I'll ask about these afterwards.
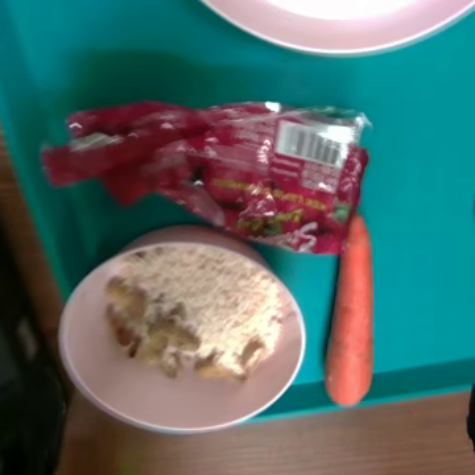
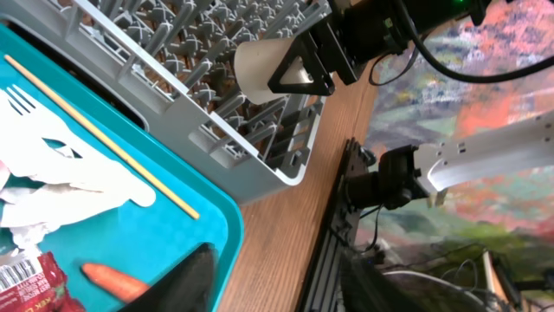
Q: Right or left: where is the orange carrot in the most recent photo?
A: left
